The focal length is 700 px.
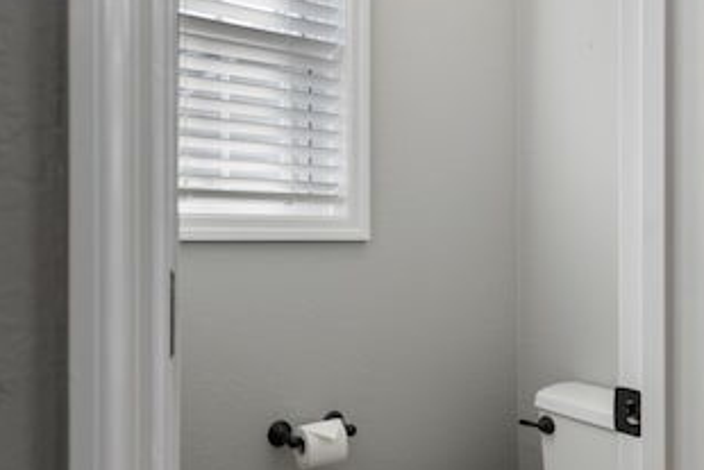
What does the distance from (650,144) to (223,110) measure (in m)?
1.02

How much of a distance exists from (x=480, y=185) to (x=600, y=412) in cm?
72

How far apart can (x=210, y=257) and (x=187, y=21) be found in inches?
20.7

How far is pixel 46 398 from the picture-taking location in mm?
398

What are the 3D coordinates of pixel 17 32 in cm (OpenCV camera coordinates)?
(-18, -11, 39)

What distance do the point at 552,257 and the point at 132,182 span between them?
175cm

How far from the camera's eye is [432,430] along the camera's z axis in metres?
1.92

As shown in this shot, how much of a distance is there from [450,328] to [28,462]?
1651 mm

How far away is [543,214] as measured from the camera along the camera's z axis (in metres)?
2.04

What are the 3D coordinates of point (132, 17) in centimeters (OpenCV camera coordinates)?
(-13, -13, 41)

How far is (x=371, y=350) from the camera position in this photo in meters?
1.81

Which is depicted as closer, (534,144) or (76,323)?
(76,323)

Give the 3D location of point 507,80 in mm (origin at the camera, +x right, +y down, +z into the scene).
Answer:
(467, -463, 2105)

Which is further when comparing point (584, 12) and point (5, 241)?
point (584, 12)

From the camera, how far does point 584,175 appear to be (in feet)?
6.27

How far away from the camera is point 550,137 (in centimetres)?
201

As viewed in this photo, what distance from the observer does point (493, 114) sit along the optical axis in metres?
2.07

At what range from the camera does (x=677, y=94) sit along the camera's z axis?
33.3 inches

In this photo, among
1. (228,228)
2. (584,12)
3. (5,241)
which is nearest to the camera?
(5,241)

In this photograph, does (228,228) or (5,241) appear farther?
(228,228)

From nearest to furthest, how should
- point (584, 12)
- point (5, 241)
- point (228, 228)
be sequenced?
1. point (5, 241)
2. point (228, 228)
3. point (584, 12)

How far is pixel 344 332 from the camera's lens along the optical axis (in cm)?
176

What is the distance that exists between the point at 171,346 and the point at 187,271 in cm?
114
